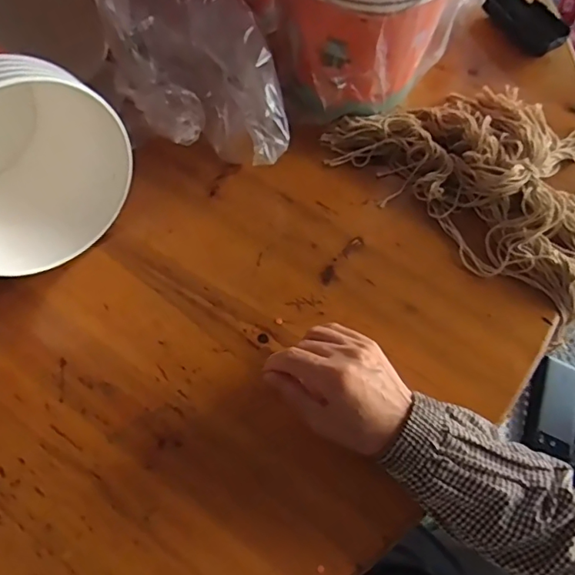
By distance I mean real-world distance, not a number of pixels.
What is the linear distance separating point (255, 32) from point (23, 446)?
14.97 inches

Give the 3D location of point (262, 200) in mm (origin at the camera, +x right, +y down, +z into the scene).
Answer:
(-24, -84, 494)

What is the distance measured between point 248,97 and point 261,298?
0.176 meters

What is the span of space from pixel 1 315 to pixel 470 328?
16.12 inches

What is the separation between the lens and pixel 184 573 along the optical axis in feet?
1.111

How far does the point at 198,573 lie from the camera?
34.0cm

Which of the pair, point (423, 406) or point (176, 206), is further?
point (176, 206)

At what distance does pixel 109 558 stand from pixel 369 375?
227mm

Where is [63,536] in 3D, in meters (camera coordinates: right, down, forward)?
(-0.162, 0.181, 0.348)

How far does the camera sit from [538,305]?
448mm

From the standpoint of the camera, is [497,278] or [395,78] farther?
[395,78]

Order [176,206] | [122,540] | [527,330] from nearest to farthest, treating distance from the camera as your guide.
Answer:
1. [122,540]
2. [527,330]
3. [176,206]

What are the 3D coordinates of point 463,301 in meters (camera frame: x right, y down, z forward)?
(0.159, 0.014, 0.445)

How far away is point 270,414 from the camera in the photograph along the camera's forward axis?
395 mm

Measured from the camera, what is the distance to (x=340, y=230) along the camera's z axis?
484 mm

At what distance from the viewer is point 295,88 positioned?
54.6cm

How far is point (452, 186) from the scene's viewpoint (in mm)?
497

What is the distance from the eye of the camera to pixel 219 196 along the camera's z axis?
49.1 cm

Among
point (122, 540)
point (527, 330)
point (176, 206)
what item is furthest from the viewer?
point (176, 206)

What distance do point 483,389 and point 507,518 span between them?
0.106 metres

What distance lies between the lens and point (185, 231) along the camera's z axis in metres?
0.473

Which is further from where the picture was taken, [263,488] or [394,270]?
[394,270]

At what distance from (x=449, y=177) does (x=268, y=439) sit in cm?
30.7
